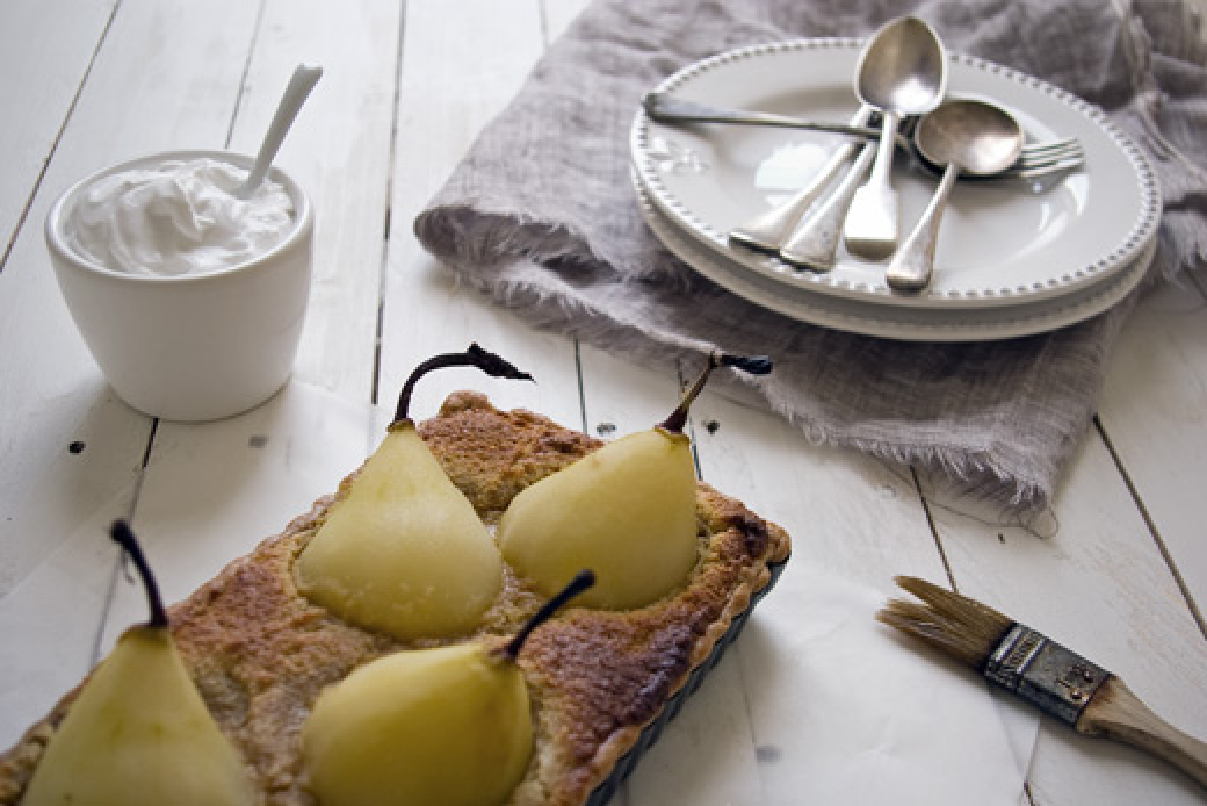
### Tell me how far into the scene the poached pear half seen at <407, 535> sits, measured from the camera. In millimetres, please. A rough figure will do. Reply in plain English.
Depth: 580 mm.

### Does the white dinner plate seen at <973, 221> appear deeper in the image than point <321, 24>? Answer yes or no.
no

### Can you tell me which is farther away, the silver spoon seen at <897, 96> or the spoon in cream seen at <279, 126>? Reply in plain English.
The silver spoon is further away.

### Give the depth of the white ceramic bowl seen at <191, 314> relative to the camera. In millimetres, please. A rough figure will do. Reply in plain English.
About 681 mm from the camera.

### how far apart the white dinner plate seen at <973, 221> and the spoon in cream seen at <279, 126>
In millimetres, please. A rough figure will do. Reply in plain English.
It comes to 299 mm.

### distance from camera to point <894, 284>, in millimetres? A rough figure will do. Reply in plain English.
Close to 751 mm.

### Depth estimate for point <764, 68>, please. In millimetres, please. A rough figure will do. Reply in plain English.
It's roughly 897 mm from the lens.

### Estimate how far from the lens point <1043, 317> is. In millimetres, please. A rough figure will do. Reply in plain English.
771 mm or so.

